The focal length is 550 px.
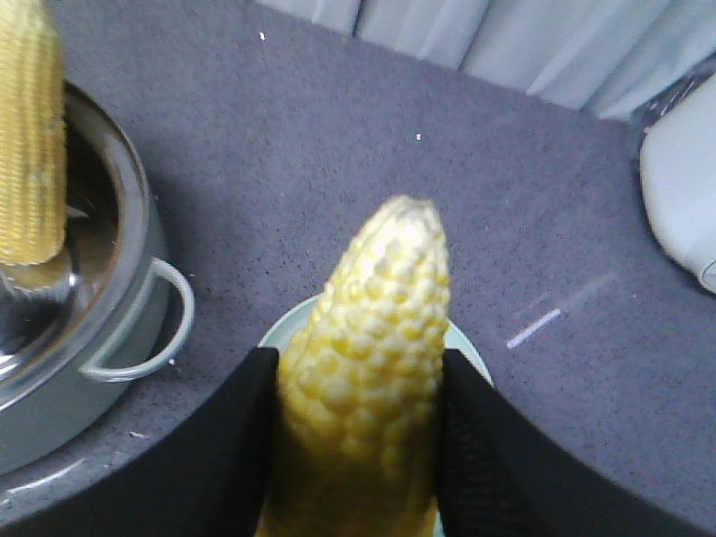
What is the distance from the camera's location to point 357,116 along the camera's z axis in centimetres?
58.1

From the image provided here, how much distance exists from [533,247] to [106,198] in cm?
38.9

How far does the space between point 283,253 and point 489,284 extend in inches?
7.65

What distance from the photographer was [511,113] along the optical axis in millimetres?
640

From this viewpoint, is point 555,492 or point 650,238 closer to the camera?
point 555,492

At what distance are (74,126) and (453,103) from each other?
40.8 cm

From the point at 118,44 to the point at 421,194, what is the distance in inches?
13.08

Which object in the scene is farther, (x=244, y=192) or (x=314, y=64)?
(x=314, y=64)

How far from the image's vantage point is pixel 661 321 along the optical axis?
0.56 m

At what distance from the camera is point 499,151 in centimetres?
60.7

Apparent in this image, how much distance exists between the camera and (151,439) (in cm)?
40.0

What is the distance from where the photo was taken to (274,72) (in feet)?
1.91

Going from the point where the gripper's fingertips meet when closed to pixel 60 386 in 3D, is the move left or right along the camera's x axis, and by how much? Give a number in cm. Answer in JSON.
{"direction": "left", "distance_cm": 15.4}

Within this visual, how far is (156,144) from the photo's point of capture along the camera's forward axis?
1.667 feet

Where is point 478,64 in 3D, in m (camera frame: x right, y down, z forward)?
(0.141, -0.220, 0.654)

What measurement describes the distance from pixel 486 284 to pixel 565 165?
7.73 inches

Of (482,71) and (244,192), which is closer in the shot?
(244,192)

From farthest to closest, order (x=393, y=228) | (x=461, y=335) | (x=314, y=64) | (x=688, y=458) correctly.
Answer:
1. (x=314, y=64)
2. (x=688, y=458)
3. (x=461, y=335)
4. (x=393, y=228)

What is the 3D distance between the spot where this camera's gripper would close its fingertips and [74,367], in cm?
22.2

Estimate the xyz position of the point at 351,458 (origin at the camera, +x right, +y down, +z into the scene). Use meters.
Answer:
(-0.001, 0.039, 0.105)

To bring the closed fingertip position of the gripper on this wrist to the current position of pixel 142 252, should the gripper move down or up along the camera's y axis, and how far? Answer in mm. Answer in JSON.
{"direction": "up", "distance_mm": 30}

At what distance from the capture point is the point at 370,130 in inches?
22.73

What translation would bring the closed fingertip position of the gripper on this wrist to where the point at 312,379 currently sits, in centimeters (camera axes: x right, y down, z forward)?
(-0.9, -0.4, -0.9)

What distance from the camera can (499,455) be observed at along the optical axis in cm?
7.7

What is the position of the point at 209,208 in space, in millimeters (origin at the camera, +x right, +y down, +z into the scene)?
(-130, -38, 491)

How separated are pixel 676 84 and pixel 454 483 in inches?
24.72

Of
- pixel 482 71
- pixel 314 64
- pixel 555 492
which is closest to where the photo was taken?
pixel 555 492
